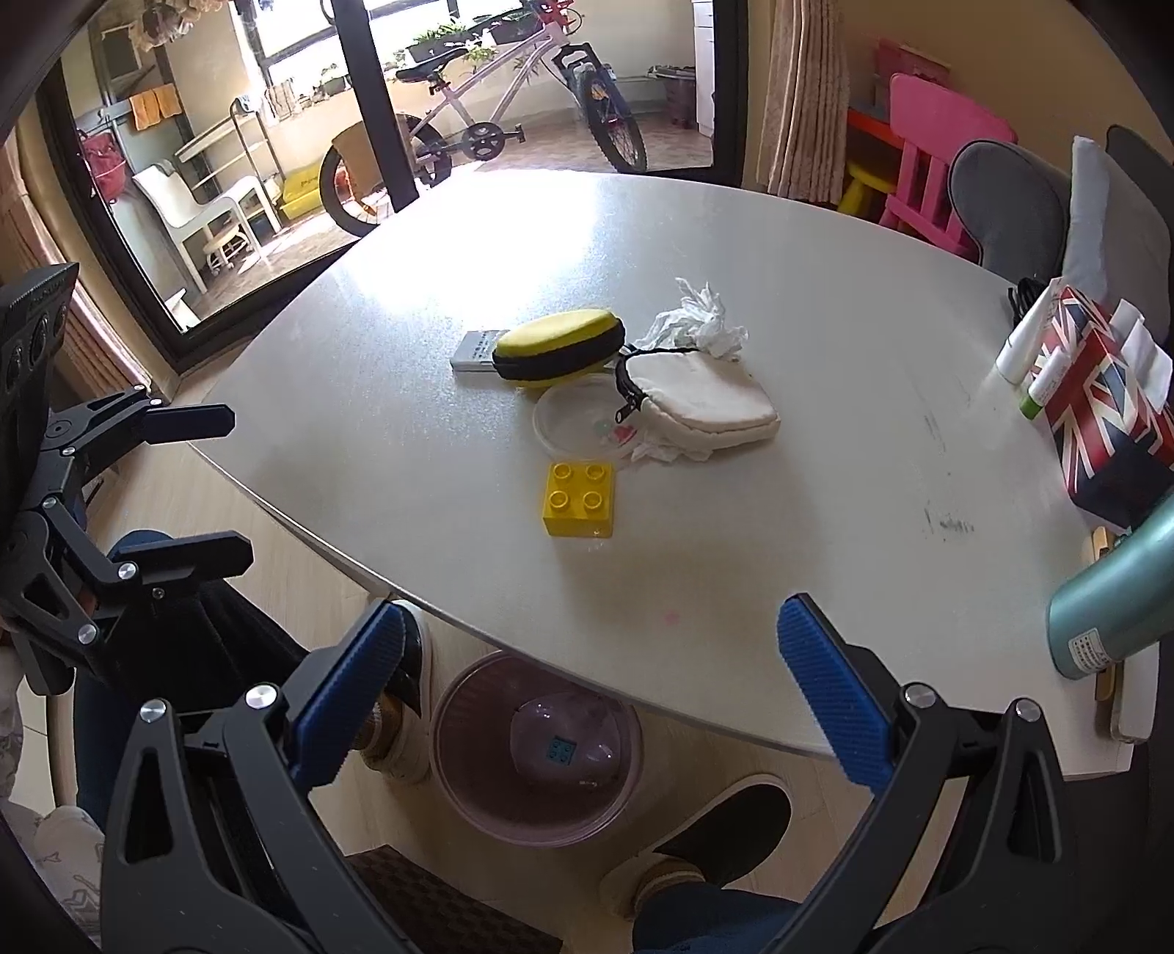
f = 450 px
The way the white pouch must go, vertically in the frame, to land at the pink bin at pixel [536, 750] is down.
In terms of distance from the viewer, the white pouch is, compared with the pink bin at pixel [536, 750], closer.
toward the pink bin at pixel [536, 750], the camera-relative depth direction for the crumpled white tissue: farther
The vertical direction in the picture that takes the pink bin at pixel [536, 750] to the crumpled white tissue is up.
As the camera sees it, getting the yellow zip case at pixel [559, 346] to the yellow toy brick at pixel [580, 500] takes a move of 0.4 in to the right, 3.1 in down and 0.6 in back.
